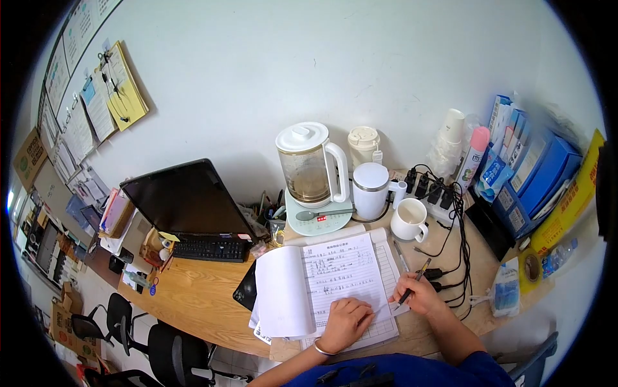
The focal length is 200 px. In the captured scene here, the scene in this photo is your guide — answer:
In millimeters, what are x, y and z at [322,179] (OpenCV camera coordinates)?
(30, -33, 536)

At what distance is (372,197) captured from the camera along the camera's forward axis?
0.470m

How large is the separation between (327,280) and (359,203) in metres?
0.212

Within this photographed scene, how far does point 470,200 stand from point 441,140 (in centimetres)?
24.1

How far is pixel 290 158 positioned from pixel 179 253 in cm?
76.2

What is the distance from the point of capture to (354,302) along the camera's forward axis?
1.151 feet

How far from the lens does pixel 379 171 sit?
451 mm

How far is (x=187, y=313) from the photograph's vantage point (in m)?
0.569

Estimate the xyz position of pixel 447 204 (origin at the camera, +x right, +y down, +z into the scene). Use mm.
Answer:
(385, 37, 462)

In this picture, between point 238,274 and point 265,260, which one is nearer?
point 265,260

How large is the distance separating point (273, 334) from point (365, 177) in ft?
1.408

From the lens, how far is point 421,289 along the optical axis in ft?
0.978

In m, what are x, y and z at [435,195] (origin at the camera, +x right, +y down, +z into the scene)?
(0.330, 0.012, 0.452)

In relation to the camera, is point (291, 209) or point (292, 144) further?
point (291, 209)

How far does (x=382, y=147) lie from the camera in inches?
21.86

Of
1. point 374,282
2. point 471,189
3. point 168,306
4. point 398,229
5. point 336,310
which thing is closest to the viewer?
point 336,310

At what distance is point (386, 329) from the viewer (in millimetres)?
328

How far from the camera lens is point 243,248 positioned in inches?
28.75

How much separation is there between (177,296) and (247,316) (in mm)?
364

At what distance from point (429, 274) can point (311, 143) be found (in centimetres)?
40.7

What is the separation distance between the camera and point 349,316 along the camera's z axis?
0.315 metres

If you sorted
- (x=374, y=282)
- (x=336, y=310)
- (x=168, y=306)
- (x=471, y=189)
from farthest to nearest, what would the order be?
(x=168, y=306) > (x=471, y=189) > (x=374, y=282) > (x=336, y=310)
